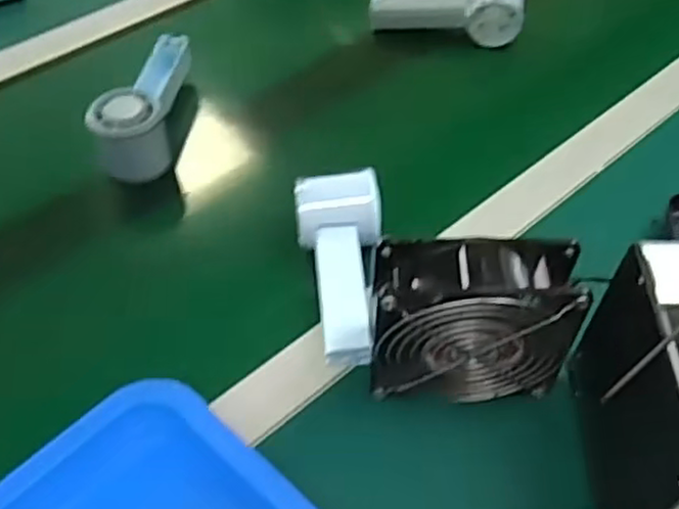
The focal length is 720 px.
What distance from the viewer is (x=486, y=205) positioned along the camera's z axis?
0.589 metres

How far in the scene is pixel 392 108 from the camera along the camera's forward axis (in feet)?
2.882

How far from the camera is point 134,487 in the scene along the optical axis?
0.437 metres

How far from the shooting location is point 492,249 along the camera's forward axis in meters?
0.400

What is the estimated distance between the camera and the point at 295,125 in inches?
35.35

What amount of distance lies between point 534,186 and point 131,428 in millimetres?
365

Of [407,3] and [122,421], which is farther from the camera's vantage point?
[407,3]

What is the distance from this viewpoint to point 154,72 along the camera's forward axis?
2.120 feet

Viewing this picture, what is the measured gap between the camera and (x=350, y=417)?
1.620 ft

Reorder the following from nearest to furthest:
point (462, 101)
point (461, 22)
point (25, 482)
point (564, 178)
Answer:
point (25, 482) → point (564, 178) → point (461, 22) → point (462, 101)

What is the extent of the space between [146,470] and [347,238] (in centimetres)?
20.2

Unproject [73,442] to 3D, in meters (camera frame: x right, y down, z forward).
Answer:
(-0.153, 0.108, 0.423)

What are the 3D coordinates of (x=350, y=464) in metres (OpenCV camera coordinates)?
(0.007, 0.140, 0.486)

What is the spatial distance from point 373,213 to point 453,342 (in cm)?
13.7

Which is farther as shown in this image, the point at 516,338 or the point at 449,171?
the point at 449,171

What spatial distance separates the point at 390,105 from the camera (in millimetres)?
876

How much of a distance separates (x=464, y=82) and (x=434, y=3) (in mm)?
133

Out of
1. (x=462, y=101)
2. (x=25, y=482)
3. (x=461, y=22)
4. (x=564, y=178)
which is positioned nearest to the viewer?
(x=25, y=482)

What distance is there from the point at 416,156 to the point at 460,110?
0.083 meters

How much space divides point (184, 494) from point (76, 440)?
73 millimetres

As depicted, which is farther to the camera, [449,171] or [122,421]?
[449,171]

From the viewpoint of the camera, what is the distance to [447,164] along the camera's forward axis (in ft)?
2.957

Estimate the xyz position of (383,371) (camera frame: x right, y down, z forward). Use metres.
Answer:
(0.027, 0.071, 0.438)
